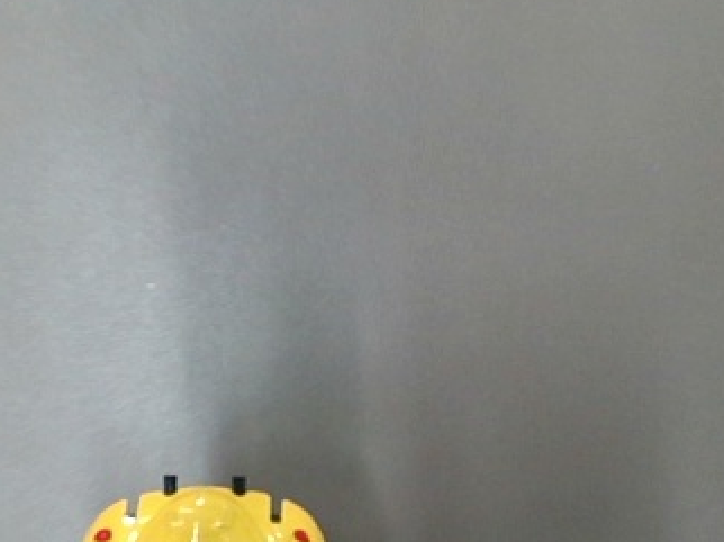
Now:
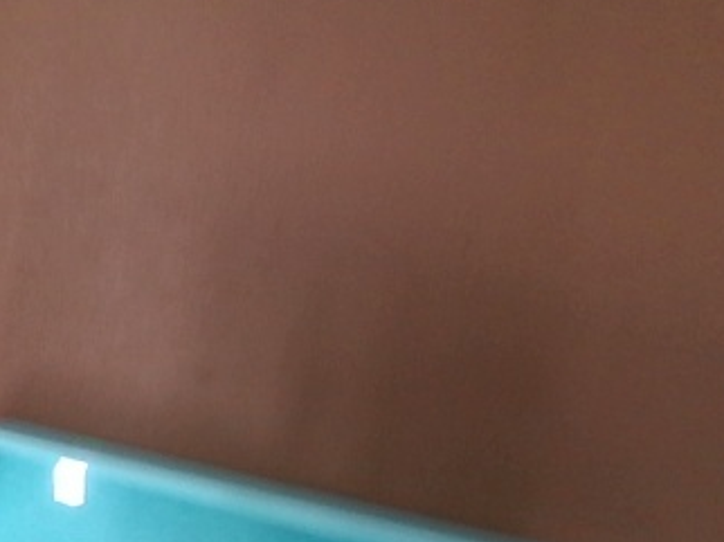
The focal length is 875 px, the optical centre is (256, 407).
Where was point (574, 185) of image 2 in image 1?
out of view
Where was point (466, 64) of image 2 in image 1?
[455, 444]
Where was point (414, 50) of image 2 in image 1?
[382, 443]
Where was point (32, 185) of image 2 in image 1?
out of view
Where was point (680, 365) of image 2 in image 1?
out of view
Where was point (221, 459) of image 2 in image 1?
out of view
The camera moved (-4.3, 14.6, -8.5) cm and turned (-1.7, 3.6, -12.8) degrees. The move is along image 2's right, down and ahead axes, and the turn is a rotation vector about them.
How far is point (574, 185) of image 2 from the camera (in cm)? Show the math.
In image 1: out of view, so can't triangulate
Estimated depth: about 33.9 cm
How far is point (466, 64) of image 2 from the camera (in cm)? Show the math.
In image 1: (455, 444)
Lens distortion: small
Corrected for the turn = (455, 444) rotated by (1.7, -3.6, 12.8) degrees = (388, 454)
Disparity in y = 454 - 64 = 390 px
Pixels from centre = 454 - 407 = 47 px
Depth = (focal length * move down - pixels from centre * move ahead) / disparity = (875 * 14.6 - 47 * (-8.5)) / 390 = (12775 - (-399.5)) / 390 = 13174.5 / 390 = 33.8 cm
